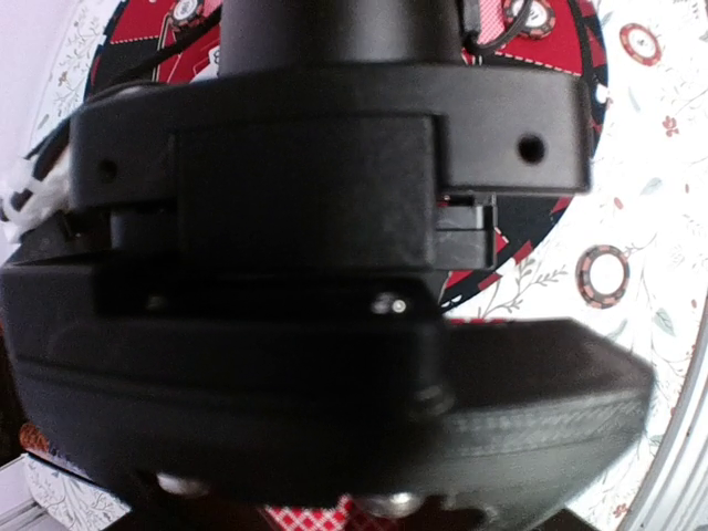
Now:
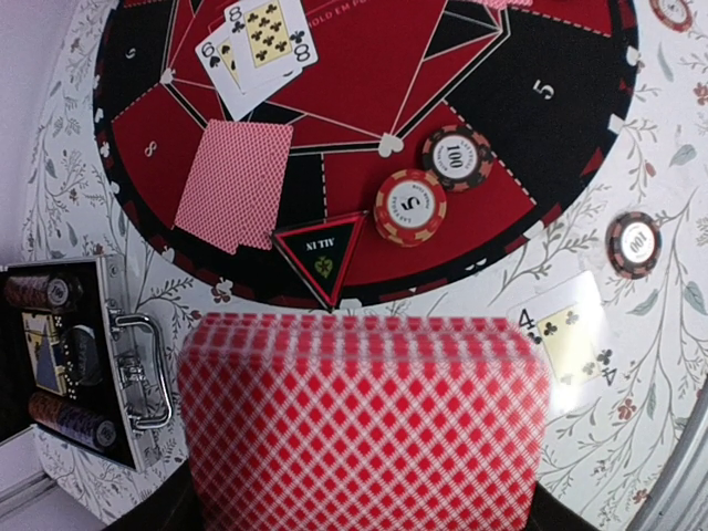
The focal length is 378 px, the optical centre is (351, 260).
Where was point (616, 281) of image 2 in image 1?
[586, 311]
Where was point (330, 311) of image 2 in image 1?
hidden
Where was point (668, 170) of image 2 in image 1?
[636, 202]
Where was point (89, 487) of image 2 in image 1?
[80, 515]
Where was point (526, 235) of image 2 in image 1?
[498, 272]
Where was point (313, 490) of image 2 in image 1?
moved
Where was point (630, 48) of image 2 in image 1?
[599, 85]
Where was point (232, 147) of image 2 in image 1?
hidden
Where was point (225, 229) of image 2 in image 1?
hidden
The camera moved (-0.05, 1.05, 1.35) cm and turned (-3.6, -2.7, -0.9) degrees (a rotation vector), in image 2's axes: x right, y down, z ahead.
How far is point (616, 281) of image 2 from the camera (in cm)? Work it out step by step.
Match in image 1: (586, 311)
Lens distortion: too large to triangulate
Estimated depth ~ 20.3 cm
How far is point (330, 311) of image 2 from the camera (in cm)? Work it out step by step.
Match in image 1: hidden, so can't triangulate
Estimated depth ~ 24.7 cm
